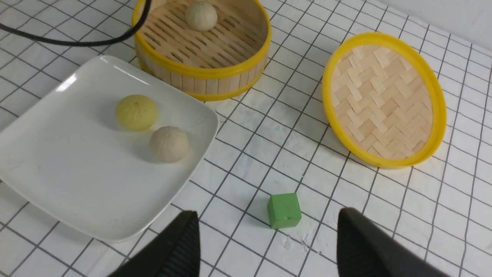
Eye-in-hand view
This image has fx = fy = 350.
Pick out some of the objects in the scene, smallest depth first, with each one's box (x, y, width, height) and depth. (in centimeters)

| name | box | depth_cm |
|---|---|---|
| green cube | [267, 193, 35, 36] | 44.1 |
| beige round ball | [150, 126, 39, 37] | 46.5 |
| white tray | [0, 56, 219, 186] | 47.4 |
| round bamboo basket | [135, 0, 137, 101] | 57.7 |
| round woven bamboo lid | [323, 36, 122, 131] | 58.4 |
| beige round ball | [185, 1, 33, 31] | 59.2 |

